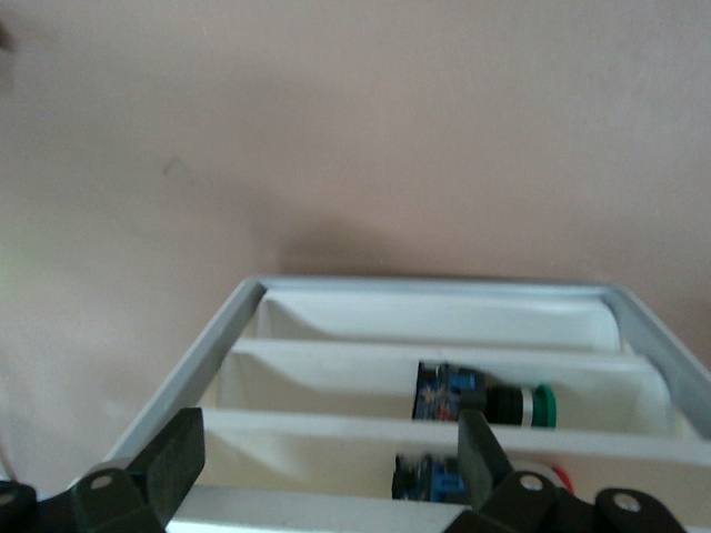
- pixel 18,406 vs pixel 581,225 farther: pixel 18,406
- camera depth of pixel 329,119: 295 mm
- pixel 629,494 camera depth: 97 mm
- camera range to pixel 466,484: 140 mm
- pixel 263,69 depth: 288 mm
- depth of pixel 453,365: 251 mm
